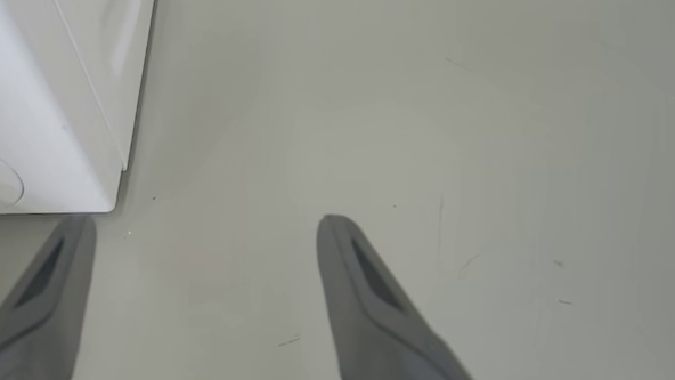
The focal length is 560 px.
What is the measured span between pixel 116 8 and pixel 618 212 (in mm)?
374

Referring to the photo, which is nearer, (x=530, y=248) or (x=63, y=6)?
(x=63, y=6)

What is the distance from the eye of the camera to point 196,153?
0.437 metres

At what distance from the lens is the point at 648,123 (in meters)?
0.473

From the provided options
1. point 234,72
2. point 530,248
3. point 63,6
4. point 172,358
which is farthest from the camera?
point 234,72

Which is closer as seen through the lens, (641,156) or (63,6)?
(63,6)

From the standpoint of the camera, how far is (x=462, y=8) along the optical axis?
53.4 centimetres

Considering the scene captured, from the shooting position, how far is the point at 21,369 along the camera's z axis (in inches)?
2.63

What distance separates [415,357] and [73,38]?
28.7 cm

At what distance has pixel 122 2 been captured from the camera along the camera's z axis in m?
0.396

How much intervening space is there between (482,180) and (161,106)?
0.256 metres

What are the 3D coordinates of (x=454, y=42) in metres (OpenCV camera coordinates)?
(0.097, -0.126, 0.511)

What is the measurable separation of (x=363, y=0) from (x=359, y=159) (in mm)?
181

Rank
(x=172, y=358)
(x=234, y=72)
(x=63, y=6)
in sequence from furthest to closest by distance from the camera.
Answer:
(x=234, y=72), (x=172, y=358), (x=63, y=6)

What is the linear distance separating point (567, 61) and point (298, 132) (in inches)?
8.85

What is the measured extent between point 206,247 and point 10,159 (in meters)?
0.149

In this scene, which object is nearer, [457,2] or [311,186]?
[311,186]

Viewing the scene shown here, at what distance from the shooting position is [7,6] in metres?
0.219

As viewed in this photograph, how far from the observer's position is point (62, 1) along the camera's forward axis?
0.279 m

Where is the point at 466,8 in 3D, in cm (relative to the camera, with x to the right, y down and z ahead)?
(11.3, -16.3, 53.4)

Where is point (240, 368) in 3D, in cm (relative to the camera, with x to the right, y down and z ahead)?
(-6.1, 11.1, 35.6)

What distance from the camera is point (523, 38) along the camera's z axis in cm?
51.7

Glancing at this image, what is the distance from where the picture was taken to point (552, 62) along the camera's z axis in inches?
19.79
